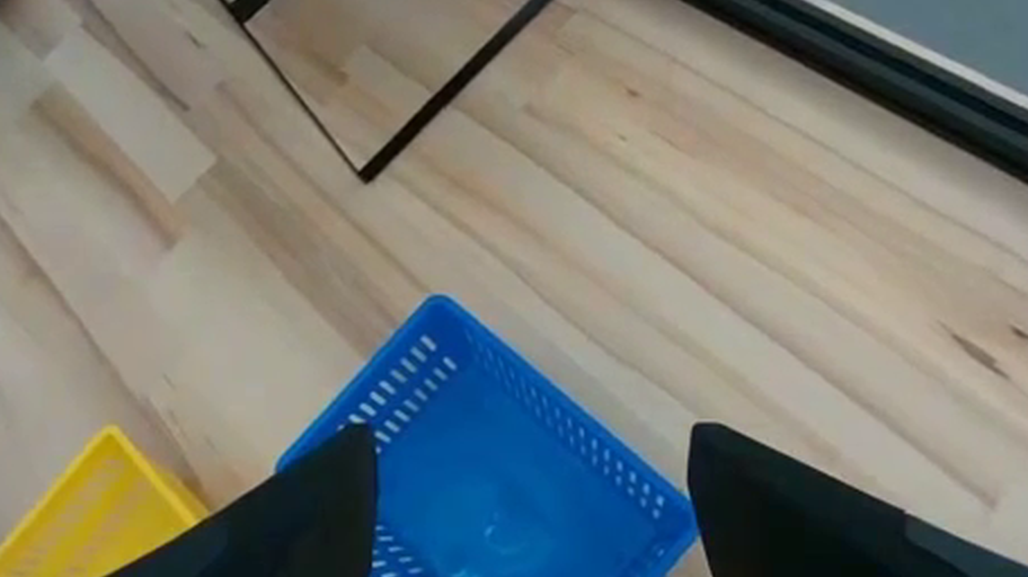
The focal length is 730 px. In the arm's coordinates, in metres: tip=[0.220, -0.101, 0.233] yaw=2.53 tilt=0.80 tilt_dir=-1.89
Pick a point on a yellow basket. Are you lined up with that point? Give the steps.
Yellow basket: at (116, 508)
Where the gripper would land if lowered straight down: (646, 563)
Error right in the image ≈ -0.271 m
Error up in the image ≈ 0.033 m
Image right, in the arm's axes = (cos(yaw), sin(yaw)) = (cos(2.53), sin(2.53)) = (-0.819, 0.574)
Image up, in the arm's axes = (-sin(yaw), cos(yaw)) = (-0.574, -0.819)
Move = error right * image right + error up * image up = -0.271 * (-0.819, 0.574) + 0.033 * (-0.574, -0.819) = (0.203, -0.183) m
Goal = tip + move = (0.220, -0.101) + (0.203, -0.183) = (0.423, -0.284) m
Length of the move = sqrt(0.203^2 + (-0.183)^2) = 0.273 m
Lined up (within 0.02 m)? 0.273 >= 0.02, so no
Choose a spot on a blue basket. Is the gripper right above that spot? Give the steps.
Blue basket: at (537, 530)
Where the gripper would land if lowered straight down: (646, 563)
Error right in the image ≈ -0.052 m
Error up in the image ≈ 0.020 m
Image right, in the arm's axes = (cos(yaw), sin(yaw)) = (cos(2.53), sin(2.53)) = (-0.819, 0.574)
Image up, in the arm's axes = (-sin(yaw), cos(yaw)) = (-0.574, -0.819)
Move = error right * image right + error up * image up = -0.052 * (-0.819, 0.574) + 0.020 * (-0.574, -0.819) = (0.031, -0.046) m
Goal = tip + move = (0.220, -0.101) + (0.031, -0.046) = (0.251, -0.147) m
Length of the move = sqrt(0.031^2 + (-0.046)^2) = 0.055 m
Lined up (within 0.02 m)? 0.055 >= 0.02, so no
